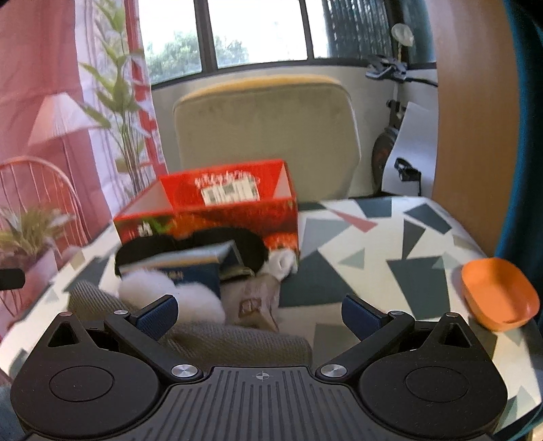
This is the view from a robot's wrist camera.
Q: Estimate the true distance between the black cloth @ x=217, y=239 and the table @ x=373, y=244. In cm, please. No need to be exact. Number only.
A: 30
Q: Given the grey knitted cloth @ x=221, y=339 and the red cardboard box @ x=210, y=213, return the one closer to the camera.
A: grey knitted cloth
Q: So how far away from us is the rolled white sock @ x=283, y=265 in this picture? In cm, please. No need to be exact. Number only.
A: 37
